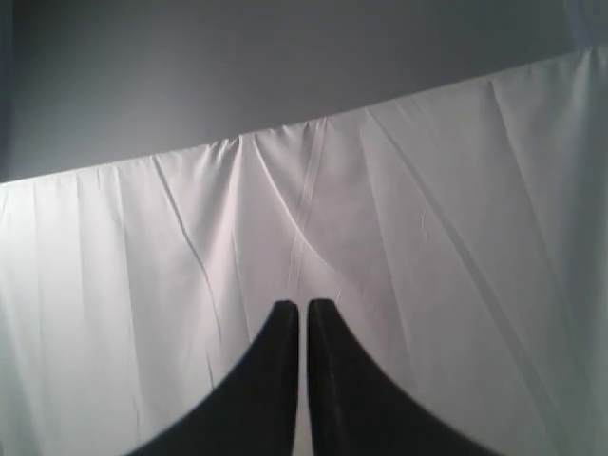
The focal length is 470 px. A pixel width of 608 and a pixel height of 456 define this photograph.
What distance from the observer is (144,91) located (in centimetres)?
122.0

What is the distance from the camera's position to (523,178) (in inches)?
32.63

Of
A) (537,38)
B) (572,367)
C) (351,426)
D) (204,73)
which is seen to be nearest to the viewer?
(351,426)

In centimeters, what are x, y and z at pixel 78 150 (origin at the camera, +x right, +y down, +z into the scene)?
(-58.9, -15.0, 123.9)

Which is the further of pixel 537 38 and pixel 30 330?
pixel 30 330

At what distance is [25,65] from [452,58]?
119.6cm

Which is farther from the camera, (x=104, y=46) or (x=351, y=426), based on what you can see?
(x=104, y=46)

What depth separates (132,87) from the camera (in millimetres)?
1236

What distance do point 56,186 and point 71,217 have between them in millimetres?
93

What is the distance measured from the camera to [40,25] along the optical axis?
1397 millimetres

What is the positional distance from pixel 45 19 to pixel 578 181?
1.456 meters

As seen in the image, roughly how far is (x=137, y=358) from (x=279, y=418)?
3.271 ft

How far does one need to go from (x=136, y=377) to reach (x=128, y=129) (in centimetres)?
60.7

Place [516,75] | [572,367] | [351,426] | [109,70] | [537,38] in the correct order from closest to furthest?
[351,426], [572,367], [516,75], [537,38], [109,70]

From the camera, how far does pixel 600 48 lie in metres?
0.819

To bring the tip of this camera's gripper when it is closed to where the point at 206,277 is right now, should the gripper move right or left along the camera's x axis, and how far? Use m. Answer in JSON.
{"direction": "left", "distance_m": 0.195}

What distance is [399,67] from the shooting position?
1030 millimetres

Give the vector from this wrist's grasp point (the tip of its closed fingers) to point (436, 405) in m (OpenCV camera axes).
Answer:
(0.223, 0.297, 0.665)

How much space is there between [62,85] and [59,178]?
352 mm

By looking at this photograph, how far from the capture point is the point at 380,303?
841 mm

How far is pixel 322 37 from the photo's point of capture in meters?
1.108

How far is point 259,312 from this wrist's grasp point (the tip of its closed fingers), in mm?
804

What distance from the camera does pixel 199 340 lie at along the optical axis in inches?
36.63

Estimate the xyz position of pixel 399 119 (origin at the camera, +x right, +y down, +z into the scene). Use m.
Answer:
(0.190, -0.174, 0.923)

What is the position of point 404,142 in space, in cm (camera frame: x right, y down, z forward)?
(19.6, -12.5, 90.6)

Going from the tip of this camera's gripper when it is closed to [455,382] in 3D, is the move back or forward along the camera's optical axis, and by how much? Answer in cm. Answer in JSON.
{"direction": "forward", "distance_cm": 66.4}
